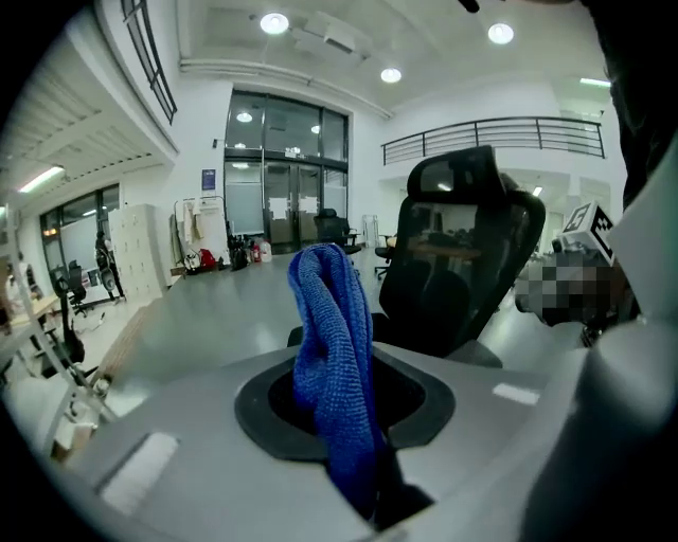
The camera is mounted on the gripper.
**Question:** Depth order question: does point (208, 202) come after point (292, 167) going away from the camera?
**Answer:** No.

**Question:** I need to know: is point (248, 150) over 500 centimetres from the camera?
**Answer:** No.

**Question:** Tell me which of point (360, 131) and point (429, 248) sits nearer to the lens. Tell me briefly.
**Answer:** In the comparison between point (360, 131) and point (429, 248), the closer to the camera is point (429, 248).

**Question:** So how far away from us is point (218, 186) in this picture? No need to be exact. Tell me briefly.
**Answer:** The estimated depth of point (218, 186) from the camera is 266 centimetres.

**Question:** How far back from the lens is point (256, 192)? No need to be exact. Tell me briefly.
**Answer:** Measured from the camera, point (256, 192) is 342 centimetres away.

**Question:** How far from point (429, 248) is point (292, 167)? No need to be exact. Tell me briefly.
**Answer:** From point (292, 167) to point (429, 248) it is 438 centimetres.

